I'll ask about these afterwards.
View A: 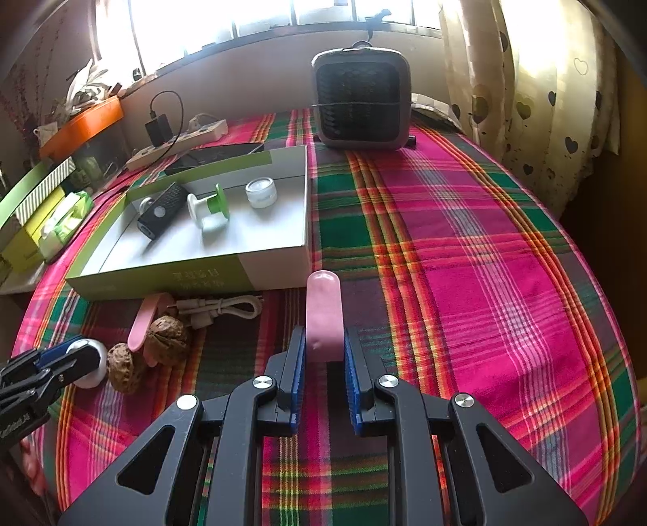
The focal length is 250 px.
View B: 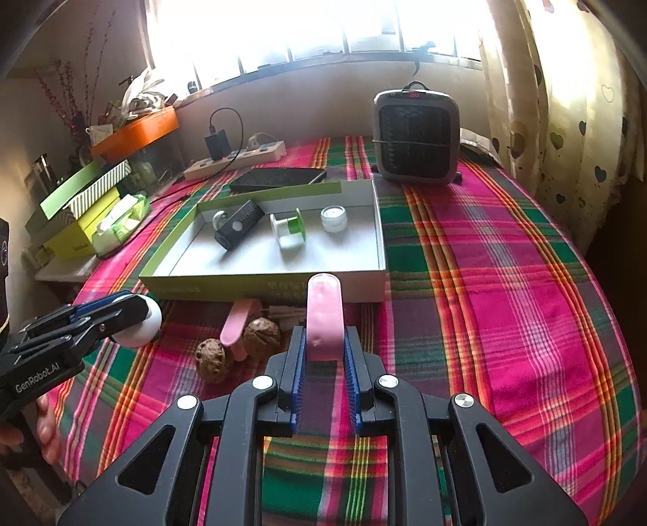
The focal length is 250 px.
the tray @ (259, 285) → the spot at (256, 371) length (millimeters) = 66
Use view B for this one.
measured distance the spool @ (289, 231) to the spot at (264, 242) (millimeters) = 40
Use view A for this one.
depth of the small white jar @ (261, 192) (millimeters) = 208
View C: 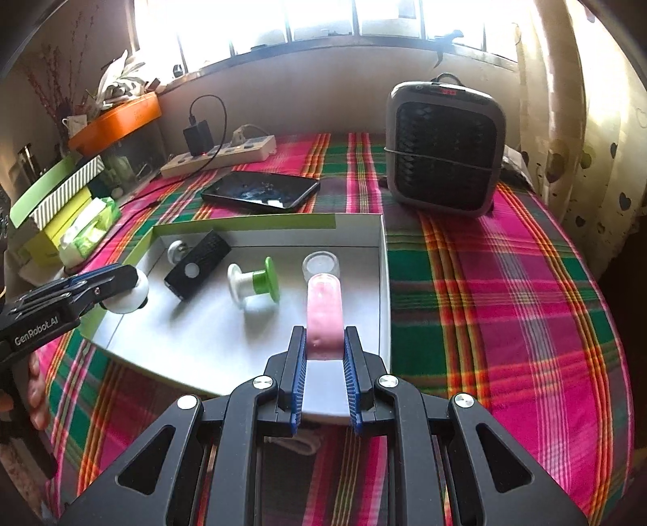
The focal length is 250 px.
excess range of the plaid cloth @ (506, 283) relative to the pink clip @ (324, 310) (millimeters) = 49
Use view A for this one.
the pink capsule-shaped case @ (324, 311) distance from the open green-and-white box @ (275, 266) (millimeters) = 41
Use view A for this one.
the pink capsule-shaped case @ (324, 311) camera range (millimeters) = 118
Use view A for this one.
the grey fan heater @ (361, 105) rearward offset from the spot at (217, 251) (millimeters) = 45
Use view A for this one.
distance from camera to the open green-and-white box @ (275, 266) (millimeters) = 139
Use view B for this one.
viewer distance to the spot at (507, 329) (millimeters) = 149
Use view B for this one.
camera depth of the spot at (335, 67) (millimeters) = 450
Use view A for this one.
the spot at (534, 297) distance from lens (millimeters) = 128
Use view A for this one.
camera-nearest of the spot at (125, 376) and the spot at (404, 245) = spot at (125, 376)
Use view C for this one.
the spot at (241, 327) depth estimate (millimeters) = 171
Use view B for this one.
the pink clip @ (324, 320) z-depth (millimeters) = 117
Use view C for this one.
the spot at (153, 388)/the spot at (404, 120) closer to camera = spot at (153, 388)
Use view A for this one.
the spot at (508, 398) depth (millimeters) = 93
